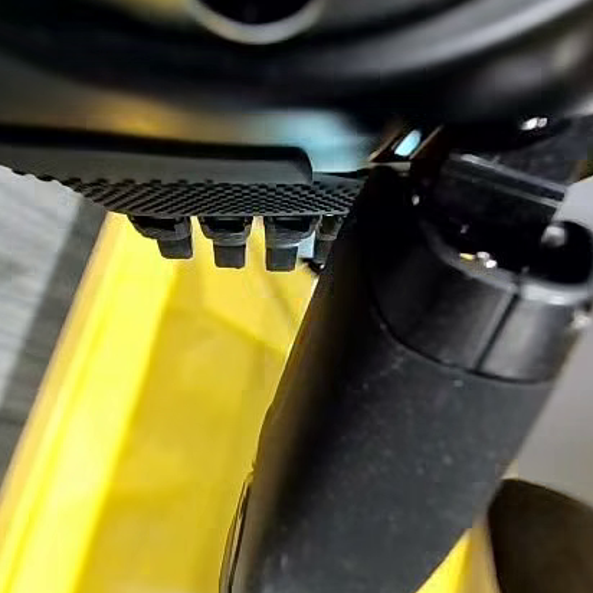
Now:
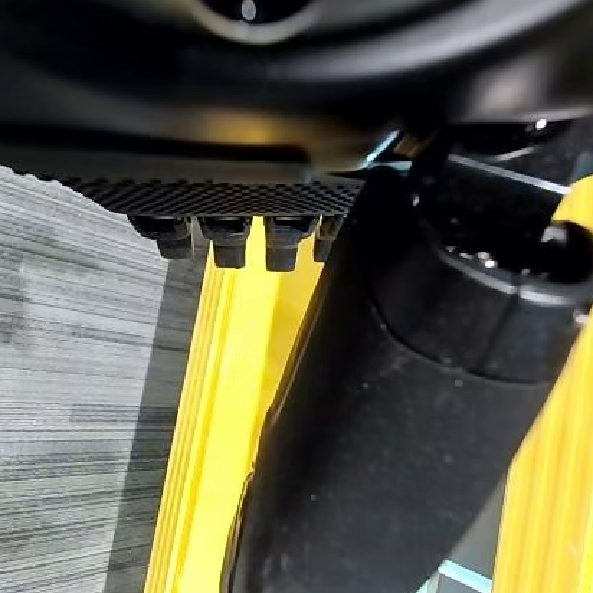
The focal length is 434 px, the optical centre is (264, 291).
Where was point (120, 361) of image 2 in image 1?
out of view
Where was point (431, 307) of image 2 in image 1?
on the gripper
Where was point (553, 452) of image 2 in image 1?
hidden
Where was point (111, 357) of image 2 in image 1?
out of view
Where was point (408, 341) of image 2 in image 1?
on the gripper
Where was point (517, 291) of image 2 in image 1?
on the gripper
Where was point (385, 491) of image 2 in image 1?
on the gripper
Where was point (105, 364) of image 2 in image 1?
out of view
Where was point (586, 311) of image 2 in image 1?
on the gripper
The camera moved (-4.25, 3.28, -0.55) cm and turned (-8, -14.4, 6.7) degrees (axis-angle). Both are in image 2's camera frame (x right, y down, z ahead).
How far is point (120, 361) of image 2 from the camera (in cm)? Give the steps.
Match in image 1: out of view, so can't triangulate
Depth ≈ 65.7 cm
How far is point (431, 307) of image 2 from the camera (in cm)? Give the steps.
Match in image 1: it moves with the camera, so can't triangulate
Depth ≈ 6.3 cm
